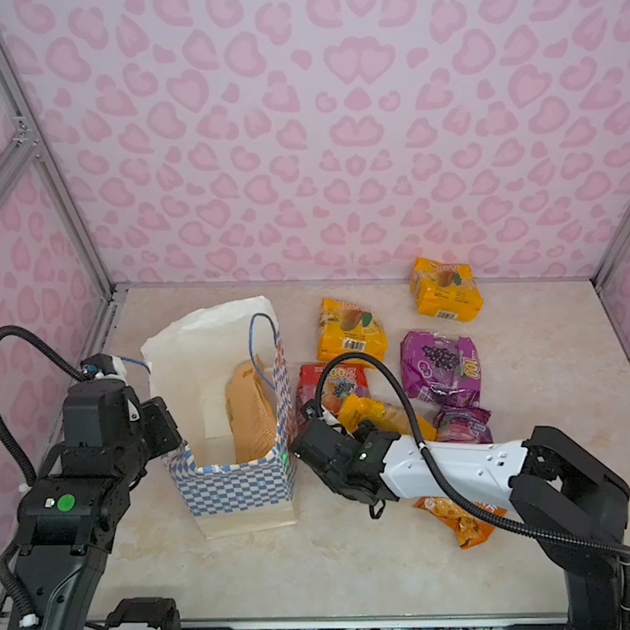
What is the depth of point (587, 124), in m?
0.971
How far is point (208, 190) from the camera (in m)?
1.066
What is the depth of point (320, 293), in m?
1.214
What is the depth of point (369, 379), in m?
1.061
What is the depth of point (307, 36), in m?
0.857
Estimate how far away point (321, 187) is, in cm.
106.9
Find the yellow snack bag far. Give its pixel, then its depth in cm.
(439, 289), 110.7 cm
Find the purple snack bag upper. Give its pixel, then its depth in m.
(441, 370), 0.999 m
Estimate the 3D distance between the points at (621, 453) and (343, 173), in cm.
75.2
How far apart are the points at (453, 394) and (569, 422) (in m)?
0.244
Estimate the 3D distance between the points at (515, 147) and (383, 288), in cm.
40.9
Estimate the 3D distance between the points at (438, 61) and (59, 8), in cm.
61.7
